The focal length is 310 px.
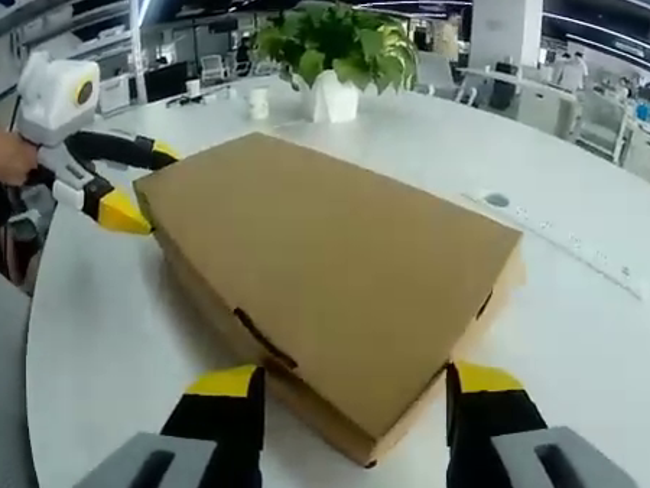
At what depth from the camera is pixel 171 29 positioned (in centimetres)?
466.2

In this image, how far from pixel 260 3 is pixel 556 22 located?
6.305m

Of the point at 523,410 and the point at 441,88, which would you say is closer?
the point at 523,410

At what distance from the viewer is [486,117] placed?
77.4 cm

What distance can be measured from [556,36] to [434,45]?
8.849 ft

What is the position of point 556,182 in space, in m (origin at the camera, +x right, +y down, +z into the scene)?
(0.415, -0.109, 0.424)

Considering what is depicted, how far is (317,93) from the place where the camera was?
2.039 feet

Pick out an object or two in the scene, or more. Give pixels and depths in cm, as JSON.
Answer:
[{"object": "box", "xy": [335, 272], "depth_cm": 14.2}]

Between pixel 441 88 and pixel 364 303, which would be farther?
pixel 441 88

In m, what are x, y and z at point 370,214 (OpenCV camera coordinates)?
(0.027, -0.018, 0.178)

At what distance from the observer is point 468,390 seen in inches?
3.18

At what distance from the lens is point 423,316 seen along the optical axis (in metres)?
0.117

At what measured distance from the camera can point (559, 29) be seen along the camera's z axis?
3.475m

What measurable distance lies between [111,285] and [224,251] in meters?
0.213

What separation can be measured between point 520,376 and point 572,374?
0.051 m

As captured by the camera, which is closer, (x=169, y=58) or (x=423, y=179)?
(x=423, y=179)

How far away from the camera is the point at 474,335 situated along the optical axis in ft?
0.410

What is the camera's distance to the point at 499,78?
99.74 inches
